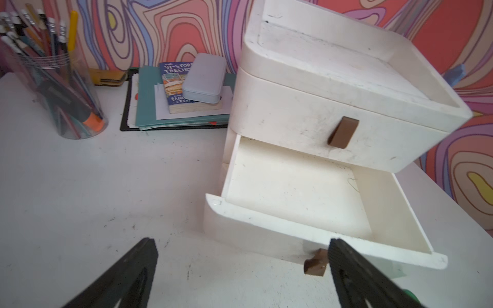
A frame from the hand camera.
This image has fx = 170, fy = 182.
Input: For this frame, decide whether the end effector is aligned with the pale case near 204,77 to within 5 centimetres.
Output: Nope
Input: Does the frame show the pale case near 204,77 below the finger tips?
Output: Nope
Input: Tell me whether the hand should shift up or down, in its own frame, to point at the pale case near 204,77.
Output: Up
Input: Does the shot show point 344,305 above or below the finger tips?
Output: Below
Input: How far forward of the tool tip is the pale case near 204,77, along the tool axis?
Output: Approximately 15.9 inches
